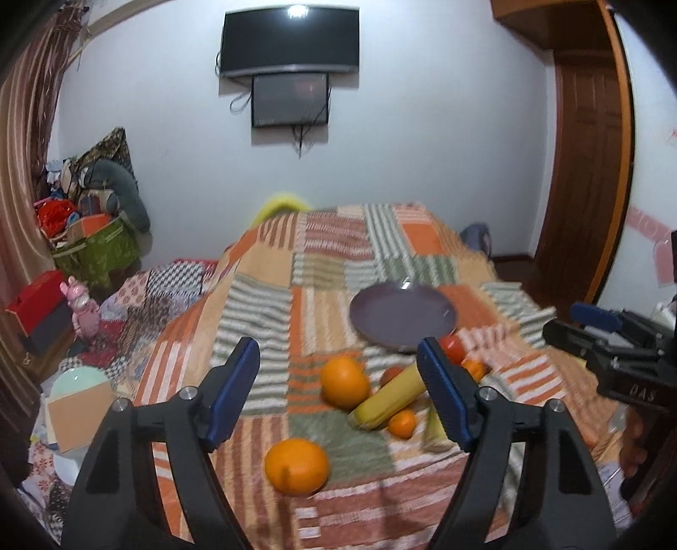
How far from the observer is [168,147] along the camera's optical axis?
1.09 metres

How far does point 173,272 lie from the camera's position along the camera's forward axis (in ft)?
2.56

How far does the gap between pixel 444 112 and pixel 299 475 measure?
1738 mm

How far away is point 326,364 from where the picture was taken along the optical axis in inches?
11.76

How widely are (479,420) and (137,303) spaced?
3.292ft

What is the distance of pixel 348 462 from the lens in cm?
21.9

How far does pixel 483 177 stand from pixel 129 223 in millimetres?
2277

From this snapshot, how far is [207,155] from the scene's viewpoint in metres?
1.17

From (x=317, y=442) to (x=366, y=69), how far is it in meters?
1.57

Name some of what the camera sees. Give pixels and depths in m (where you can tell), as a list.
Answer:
- purple plate (402, 317): 0.440 m
- pink toy (83, 305)
- wooden door (588, 169)
- TV (290, 40)
- green bin (97, 250)
- patchwork cloth (271, 296): 0.485 m

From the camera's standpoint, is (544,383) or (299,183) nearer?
(544,383)

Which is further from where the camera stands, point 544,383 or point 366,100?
point 366,100

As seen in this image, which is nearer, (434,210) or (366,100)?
(366,100)

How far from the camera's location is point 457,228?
168.7cm

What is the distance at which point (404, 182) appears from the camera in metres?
1.47

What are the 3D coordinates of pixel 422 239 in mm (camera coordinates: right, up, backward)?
(237, 94, -709)

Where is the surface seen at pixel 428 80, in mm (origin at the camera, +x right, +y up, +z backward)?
(528, 1141, -1165)

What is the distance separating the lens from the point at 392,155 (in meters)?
1.37
